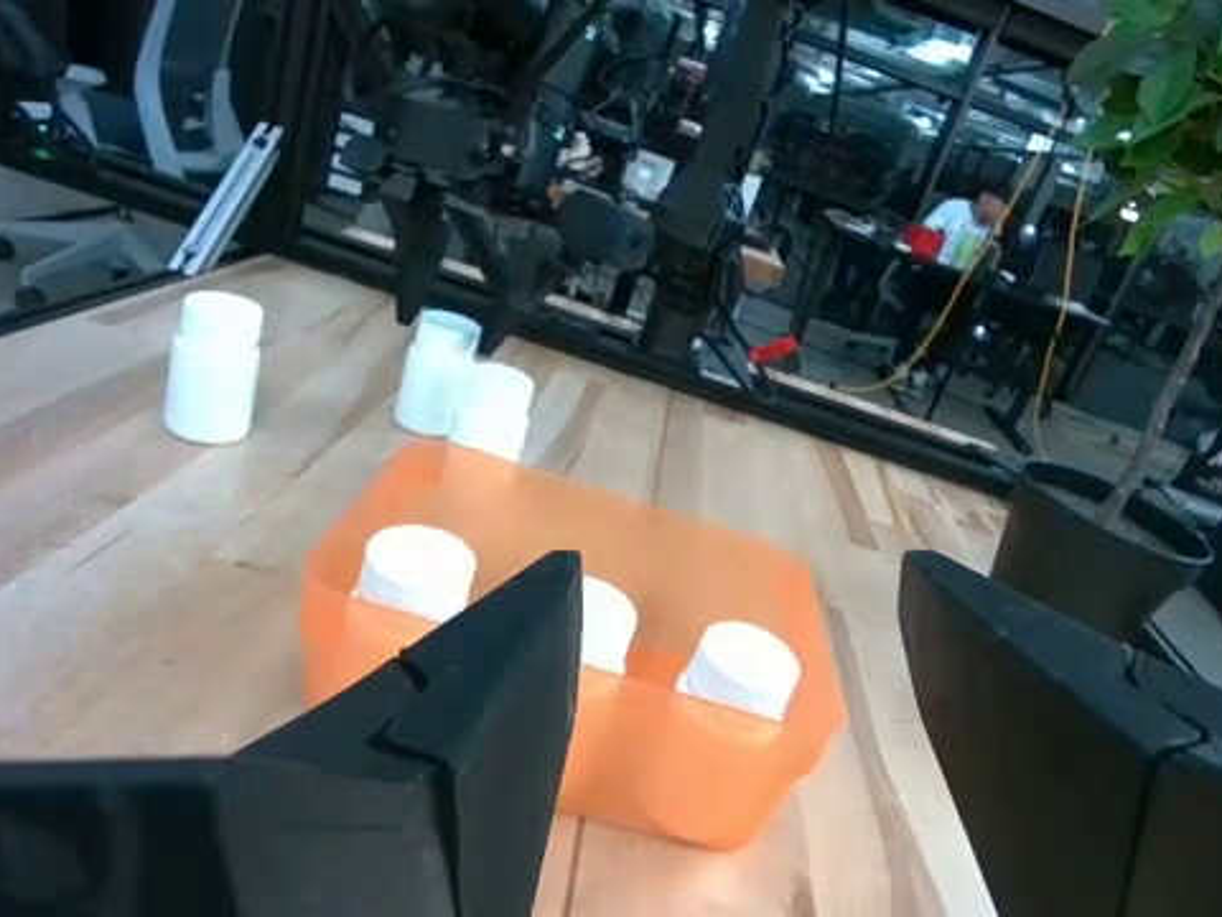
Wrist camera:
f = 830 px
(1) Distance between the orange basket located at (x=683, y=767) and the bottle located at (x=215, y=357) please
Use metres. Just the number.
Solution: 0.303
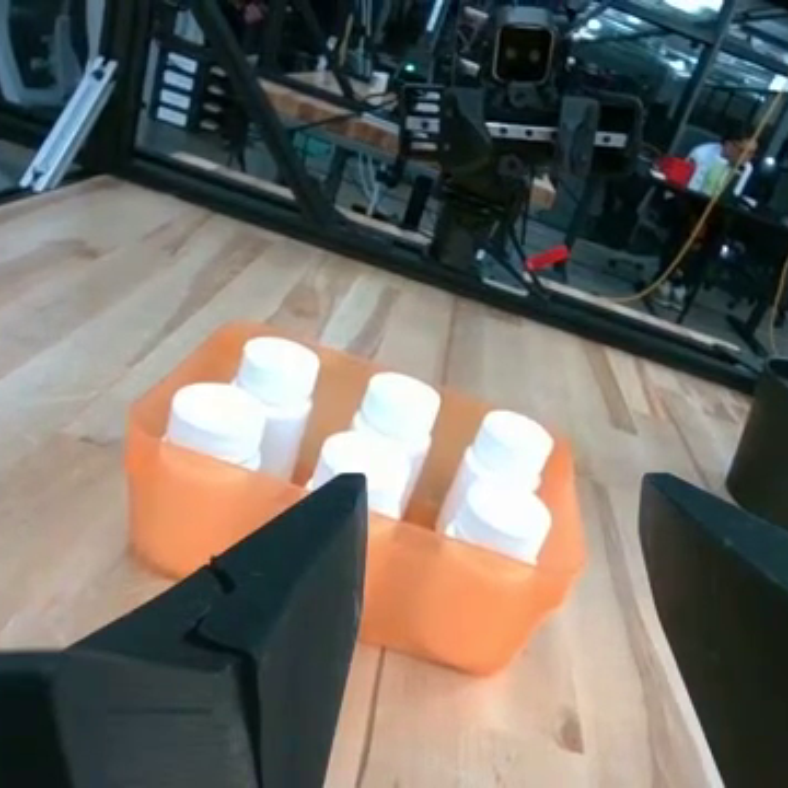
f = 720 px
(2) Distance between the orange basket located at (x=460, y=603) and the bottle located at (x=217, y=423) please
Use metres. Just the number.
Solution: 0.113
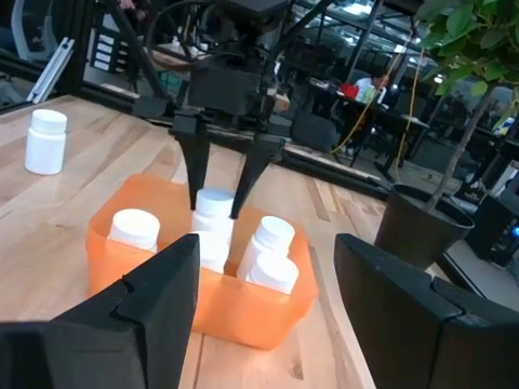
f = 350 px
(3) Distance between the bottle located at (x=45, y=141) and the orange basket located at (x=248, y=313) please
Use metres. Just the number.
Solution: 0.304
